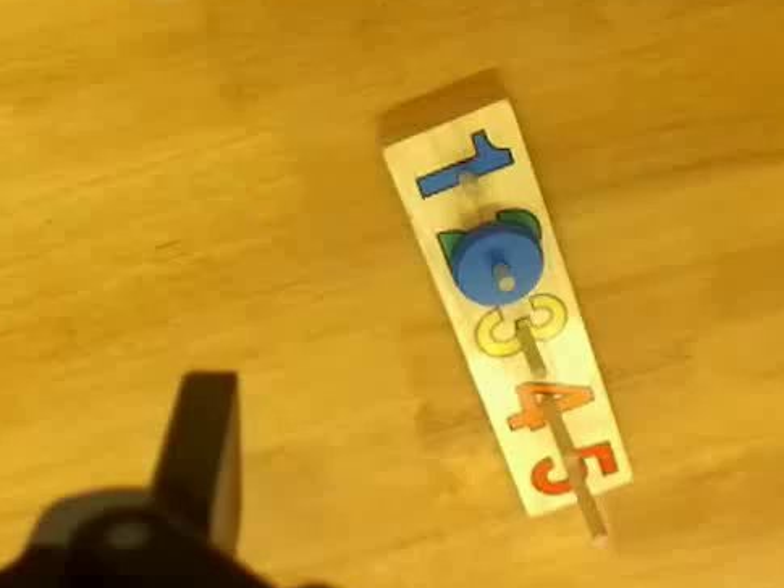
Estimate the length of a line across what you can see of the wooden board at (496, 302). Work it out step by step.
Real span ≈ 5.6 cm
Edge pixels: (447, 320), (570, 276)
Span in the image = √((570 − 447)² + (320 − 276)²) = 131 px
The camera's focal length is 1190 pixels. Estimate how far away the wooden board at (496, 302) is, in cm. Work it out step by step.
Depth = focal length × real span / span in the image = 1190 × 5.6 / 131 = 50.9 cm
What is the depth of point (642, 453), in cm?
57.5
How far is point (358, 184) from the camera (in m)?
0.482
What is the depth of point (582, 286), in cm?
52.1
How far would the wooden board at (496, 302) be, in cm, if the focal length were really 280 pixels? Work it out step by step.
Depth = focal length × real span / span in the image = 280 × 5.6 / 131 = 12.0 cm
